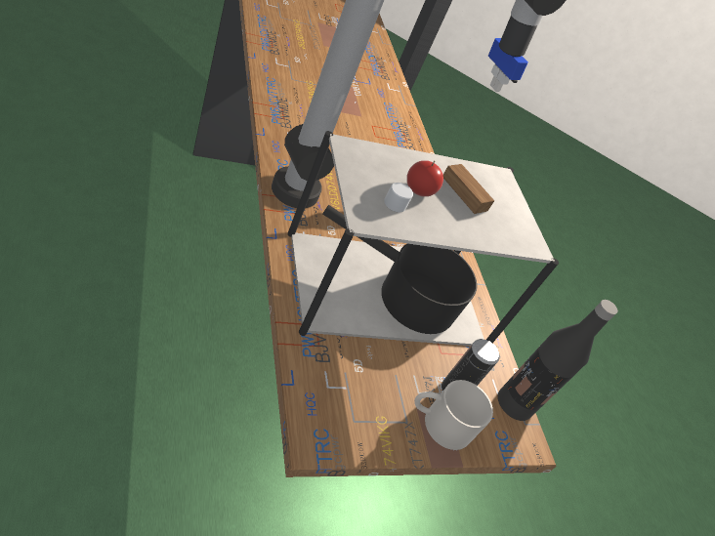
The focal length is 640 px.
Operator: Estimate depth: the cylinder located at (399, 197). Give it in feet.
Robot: 3.4 ft from the camera.
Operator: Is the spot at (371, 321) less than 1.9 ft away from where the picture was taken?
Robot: No
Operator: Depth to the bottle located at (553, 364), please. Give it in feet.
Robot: Roughly 3.6 ft.
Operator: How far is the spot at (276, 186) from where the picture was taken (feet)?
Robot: 4.5 ft.
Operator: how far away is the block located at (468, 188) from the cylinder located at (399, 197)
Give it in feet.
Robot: 0.5 ft or so.
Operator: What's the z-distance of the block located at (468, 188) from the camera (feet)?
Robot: Roughly 3.7 ft from the viewpoint.
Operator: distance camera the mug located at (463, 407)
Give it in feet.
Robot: It's roughly 3.8 ft from the lens.
